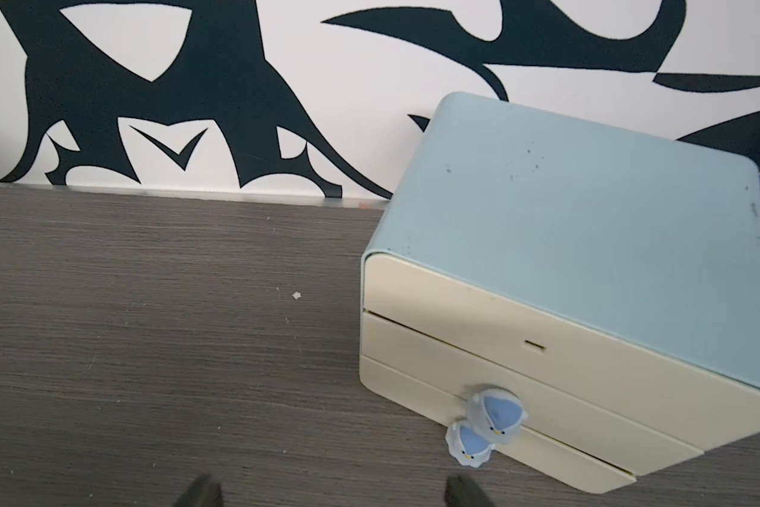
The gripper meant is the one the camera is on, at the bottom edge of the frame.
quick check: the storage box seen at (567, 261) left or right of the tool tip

right

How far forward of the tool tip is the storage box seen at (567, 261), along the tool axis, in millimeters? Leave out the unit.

101

